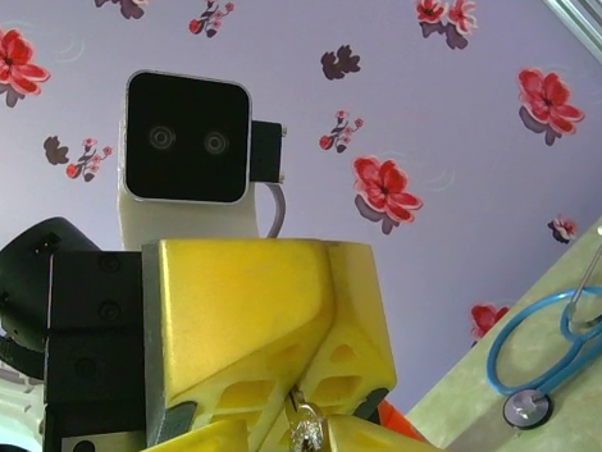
Is pixel (338, 177) farther from the camera than pixel (560, 380), or is it the other way around?
Pixel (338, 177).
From where this photo was taken, how far away is pixel (172, 28) in centimetres?
69.8 centimetres.
How far away does pixel (413, 164) sit from the point where this was shot in centimetres?
73.5 centimetres.
depth check: pixel (283, 291) beyond pixel (302, 36)?
No.
